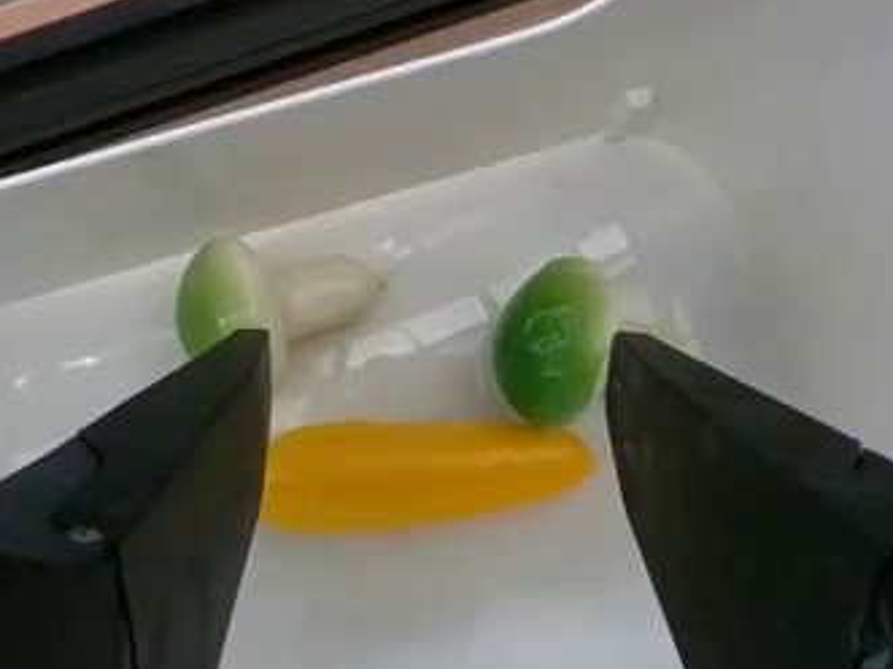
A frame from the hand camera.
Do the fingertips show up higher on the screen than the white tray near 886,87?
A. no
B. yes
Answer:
A.
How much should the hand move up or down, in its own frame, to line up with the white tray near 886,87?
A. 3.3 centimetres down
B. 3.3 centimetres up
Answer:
B.
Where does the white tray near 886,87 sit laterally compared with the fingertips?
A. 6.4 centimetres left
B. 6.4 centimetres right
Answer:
B.
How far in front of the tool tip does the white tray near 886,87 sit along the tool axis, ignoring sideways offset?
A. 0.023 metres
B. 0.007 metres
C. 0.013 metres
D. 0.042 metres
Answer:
A.
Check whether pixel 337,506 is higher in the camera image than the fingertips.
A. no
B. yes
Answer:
A.
